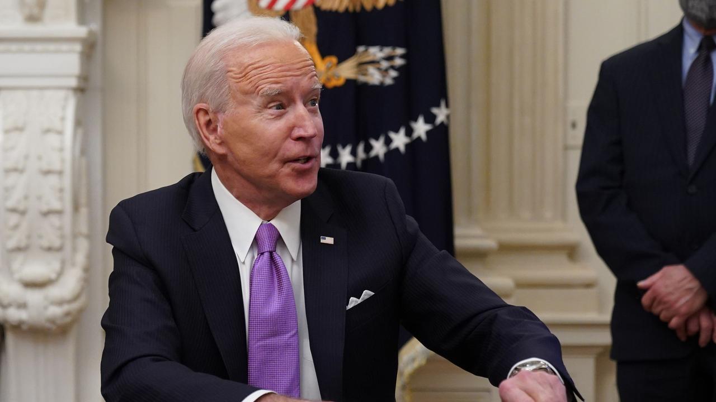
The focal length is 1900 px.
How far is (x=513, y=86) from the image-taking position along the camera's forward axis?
8047 millimetres

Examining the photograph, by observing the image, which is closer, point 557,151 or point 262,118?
point 262,118

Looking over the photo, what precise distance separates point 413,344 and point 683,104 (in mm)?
1634

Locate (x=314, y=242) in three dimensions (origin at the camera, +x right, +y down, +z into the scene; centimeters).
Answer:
(-9, 8, 373)

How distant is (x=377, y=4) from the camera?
6934mm

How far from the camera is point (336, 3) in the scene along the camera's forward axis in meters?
6.87

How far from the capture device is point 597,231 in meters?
6.04

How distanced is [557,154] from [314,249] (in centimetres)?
449

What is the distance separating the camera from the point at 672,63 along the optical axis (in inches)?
238

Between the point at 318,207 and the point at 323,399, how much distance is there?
460 millimetres

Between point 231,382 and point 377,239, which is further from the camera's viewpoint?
point 377,239

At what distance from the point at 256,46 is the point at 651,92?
9.01 ft

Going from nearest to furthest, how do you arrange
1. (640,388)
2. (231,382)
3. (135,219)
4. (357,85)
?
(231,382), (135,219), (640,388), (357,85)

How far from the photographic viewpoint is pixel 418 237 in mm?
3953

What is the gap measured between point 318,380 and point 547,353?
49 centimetres

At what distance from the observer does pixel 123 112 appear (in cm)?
730

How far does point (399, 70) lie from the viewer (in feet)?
23.0

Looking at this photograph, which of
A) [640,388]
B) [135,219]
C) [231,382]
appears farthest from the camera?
[640,388]

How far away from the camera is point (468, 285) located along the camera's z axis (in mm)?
3766

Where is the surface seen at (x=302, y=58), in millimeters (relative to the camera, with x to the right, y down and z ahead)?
(-104, -268, 3574)

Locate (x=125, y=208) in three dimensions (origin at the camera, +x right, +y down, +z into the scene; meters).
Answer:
(-0.46, 0.01, 3.74)

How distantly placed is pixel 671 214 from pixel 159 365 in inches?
117

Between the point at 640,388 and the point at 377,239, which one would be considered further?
the point at 640,388
